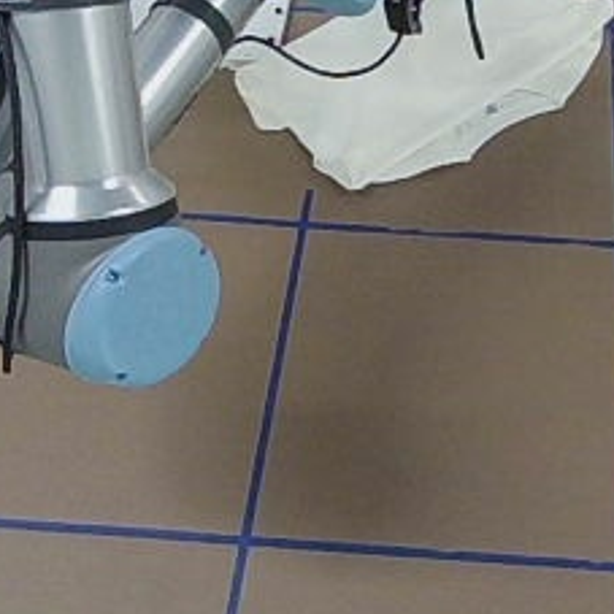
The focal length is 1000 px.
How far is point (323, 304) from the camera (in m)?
1.184
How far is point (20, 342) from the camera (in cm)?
72.2
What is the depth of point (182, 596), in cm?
98.7
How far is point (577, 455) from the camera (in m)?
1.071
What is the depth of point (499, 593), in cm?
98.9
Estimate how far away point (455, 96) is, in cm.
136.3
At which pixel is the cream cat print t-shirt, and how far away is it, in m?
(358, 104), 1.347 m
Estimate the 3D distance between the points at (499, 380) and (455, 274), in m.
0.152
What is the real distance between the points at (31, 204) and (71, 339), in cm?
9.4
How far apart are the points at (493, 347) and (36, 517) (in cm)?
52.0
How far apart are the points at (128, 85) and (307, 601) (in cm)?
55.6
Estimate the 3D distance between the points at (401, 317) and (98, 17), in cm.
59.7
